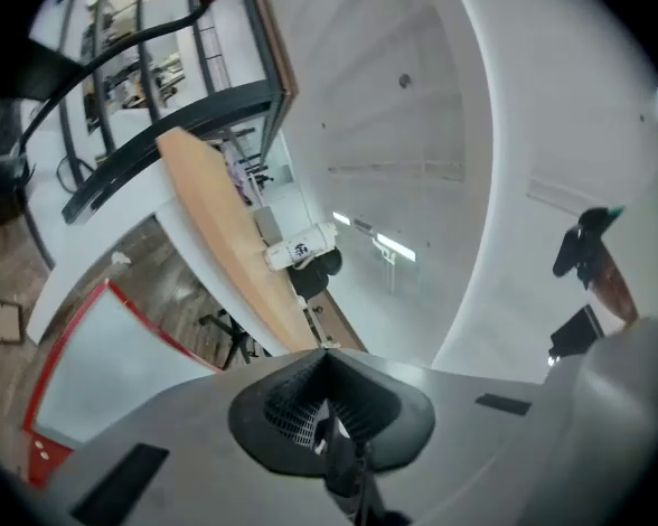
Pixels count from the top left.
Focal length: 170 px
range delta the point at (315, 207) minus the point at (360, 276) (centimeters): 142
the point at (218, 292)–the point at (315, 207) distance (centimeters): 644
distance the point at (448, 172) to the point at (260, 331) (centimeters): 315
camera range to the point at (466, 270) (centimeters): 135
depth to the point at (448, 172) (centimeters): 217
